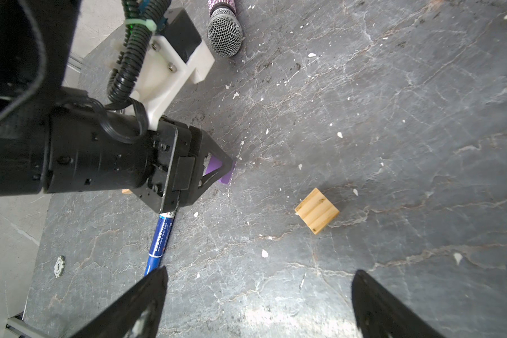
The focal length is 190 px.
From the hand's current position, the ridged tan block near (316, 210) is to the right.
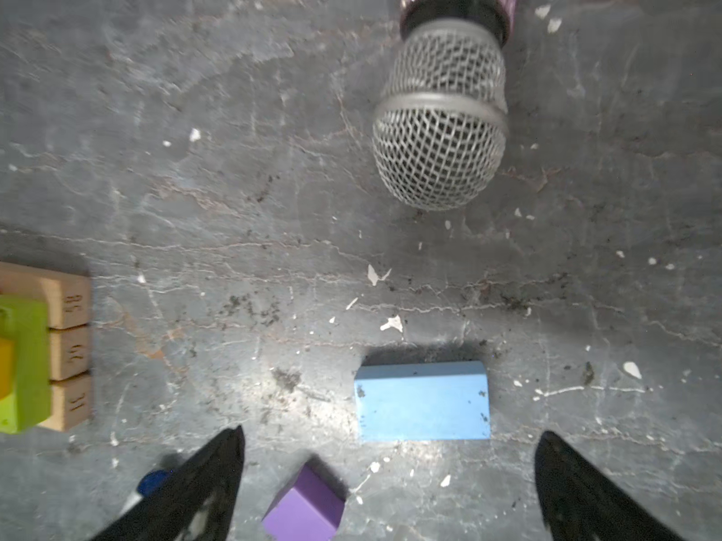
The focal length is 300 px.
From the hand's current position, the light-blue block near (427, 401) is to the right.
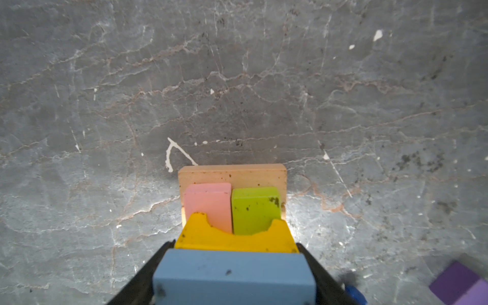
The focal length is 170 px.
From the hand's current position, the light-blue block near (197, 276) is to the left.
